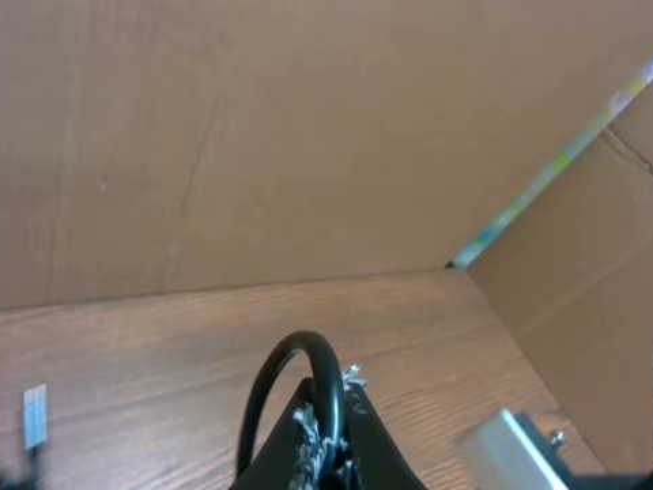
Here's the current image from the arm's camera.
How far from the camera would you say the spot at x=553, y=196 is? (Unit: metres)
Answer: 0.919
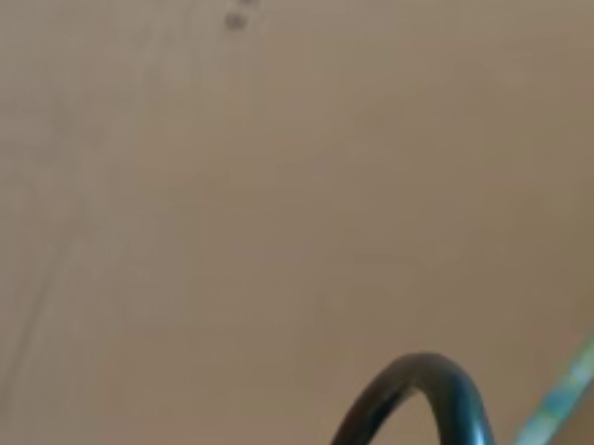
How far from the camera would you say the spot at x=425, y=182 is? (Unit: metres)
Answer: 0.762
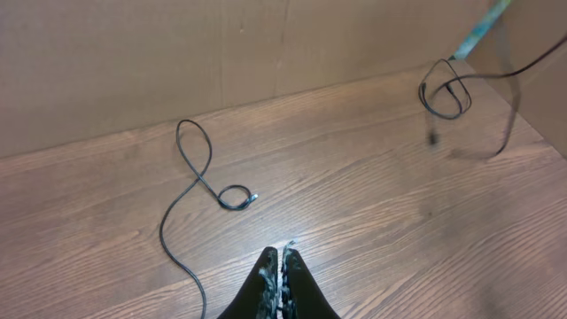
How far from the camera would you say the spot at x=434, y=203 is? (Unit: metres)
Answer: 0.696
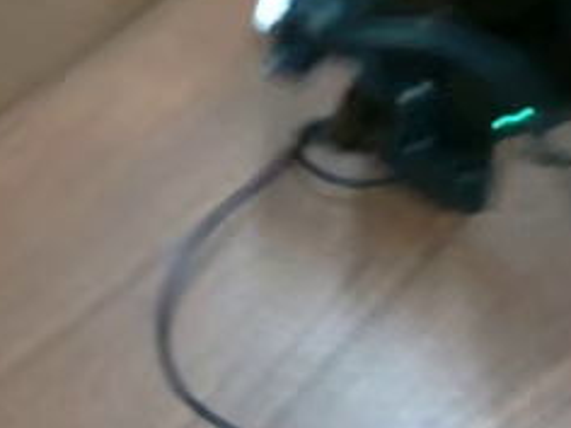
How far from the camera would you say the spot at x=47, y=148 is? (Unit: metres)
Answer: 0.564
